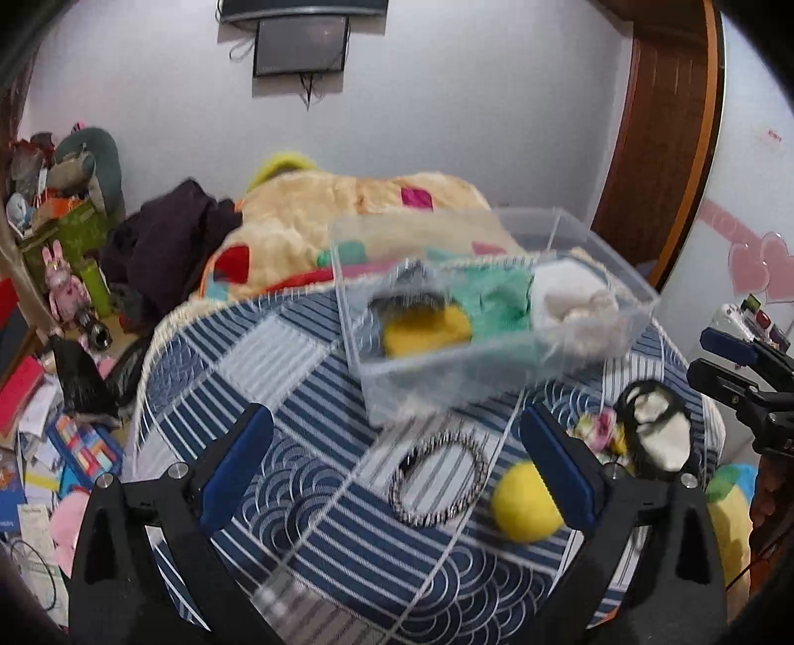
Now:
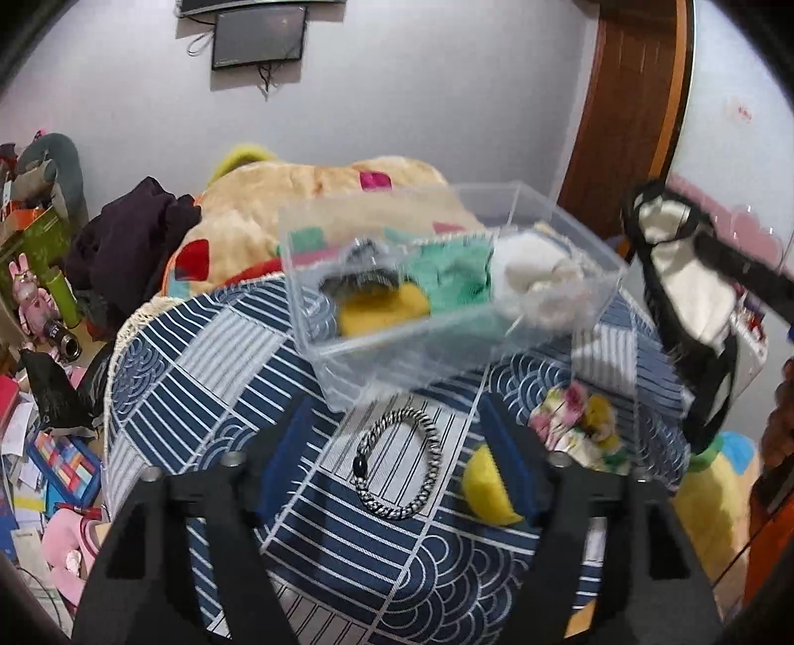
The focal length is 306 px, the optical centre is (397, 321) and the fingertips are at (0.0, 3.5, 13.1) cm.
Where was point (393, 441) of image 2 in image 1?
[428, 457]
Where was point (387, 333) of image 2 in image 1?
[433, 355]
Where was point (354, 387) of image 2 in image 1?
[395, 403]
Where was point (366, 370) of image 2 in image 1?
[409, 388]
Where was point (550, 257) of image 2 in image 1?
[588, 287]
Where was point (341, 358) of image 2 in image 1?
[389, 376]
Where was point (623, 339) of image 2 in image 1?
[651, 368]
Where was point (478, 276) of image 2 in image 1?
[519, 302]
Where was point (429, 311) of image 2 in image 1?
[470, 334]
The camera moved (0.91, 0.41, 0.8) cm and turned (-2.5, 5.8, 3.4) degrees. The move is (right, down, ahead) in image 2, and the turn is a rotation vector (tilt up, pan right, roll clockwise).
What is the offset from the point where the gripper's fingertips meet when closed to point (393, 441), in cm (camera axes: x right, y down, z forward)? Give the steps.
In image 1: (428, 457)
Lens distortion: too large to triangulate
Estimated depth ≈ 17.8 cm
Right of the camera ≈ -0.2 cm
Down from the camera ≈ 7.4 cm
Offset = (right, down, depth) − fingertips = (-0.2, 7.4, 17.8) − (0.0, 3.5, 13.1) = (-0.2, 3.9, 4.7) cm
Between the fingers? no
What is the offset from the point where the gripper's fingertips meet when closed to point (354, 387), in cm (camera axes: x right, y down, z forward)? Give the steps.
In image 1: (395, 403)
Lens distortion: too large to triangulate
Estimated depth ≈ 17.2 cm
Right of the camera = (x − centre x) × depth / focal length = (354 − 397) × 17.2 / 306 = -2.4 cm
Down from the camera = (y − centre y) × depth / focal length = (387 − 321) × 17.2 / 306 = 3.7 cm
Offset = (right, down, depth) − fingertips = (-2.4, 3.7, 17.2) − (0.0, 3.5, 13.1) = (-2.4, 0.2, 4.1) cm
Between the fingers? no
